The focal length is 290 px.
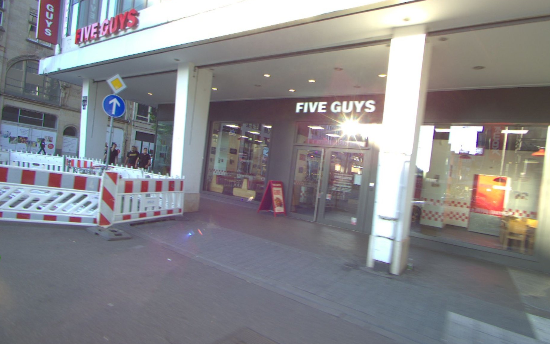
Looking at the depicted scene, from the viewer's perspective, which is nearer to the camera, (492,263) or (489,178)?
(492,263)

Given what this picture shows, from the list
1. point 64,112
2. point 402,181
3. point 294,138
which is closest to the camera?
point 402,181

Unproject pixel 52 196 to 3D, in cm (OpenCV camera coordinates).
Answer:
(-620, 66, 822)

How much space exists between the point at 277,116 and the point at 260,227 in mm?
4618

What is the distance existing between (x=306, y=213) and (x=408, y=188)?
22.3ft

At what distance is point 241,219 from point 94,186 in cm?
403

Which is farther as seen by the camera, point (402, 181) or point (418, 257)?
point (418, 257)

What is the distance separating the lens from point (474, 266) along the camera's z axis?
20.7 ft

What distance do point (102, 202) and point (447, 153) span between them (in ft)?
34.5

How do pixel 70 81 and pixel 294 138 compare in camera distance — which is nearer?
pixel 294 138

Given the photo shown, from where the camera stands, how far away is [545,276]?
6.19 metres

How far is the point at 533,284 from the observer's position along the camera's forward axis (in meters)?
5.51

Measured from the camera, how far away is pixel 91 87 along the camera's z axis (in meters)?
11.8

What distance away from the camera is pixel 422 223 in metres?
10.6

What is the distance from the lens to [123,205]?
788cm

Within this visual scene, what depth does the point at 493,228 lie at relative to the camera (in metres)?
10.9

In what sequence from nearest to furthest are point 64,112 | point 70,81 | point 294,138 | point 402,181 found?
point 402,181 → point 294,138 → point 70,81 → point 64,112

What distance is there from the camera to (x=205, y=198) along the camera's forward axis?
41.3 ft

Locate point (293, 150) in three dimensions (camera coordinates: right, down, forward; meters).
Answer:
(0.66, -0.74, 10.46)

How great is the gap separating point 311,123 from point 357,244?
4.51 metres

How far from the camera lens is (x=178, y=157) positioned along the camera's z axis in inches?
333

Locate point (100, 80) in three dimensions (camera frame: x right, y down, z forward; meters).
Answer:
(-6.90, -3.46, 11.78)

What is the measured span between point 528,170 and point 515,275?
631 centimetres
